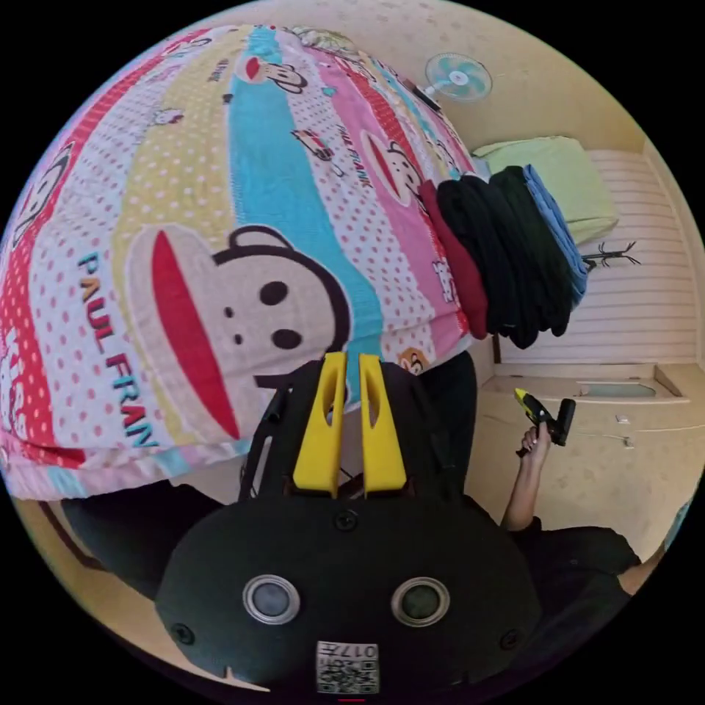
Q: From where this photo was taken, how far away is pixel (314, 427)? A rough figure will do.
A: Approx. 8 cm.
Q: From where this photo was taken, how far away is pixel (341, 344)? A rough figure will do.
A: Approx. 20 cm.
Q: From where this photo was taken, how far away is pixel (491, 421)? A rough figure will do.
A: Approx. 108 cm.
